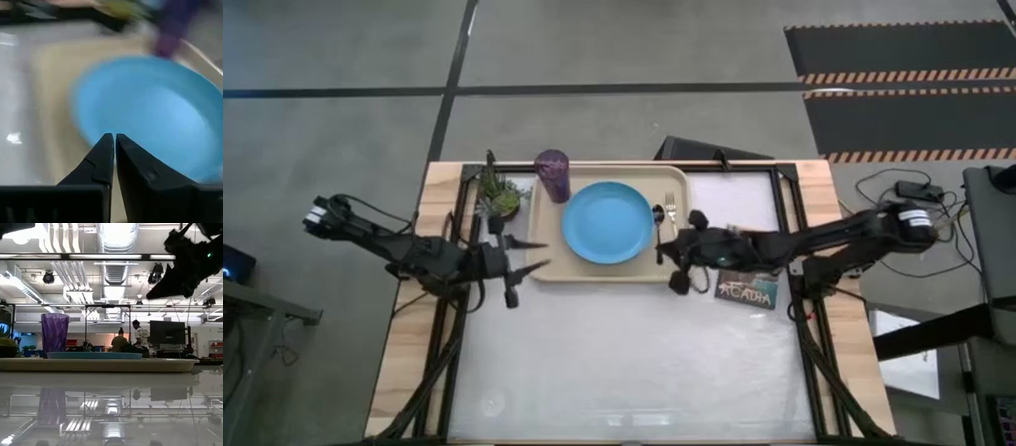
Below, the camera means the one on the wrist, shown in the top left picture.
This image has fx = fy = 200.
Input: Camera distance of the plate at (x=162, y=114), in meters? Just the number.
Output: 0.331
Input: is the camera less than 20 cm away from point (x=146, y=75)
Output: no
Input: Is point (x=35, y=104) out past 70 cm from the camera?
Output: no
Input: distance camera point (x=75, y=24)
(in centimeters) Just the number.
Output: 52.3
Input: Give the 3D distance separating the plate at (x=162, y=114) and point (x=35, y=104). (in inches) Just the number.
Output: 8.2
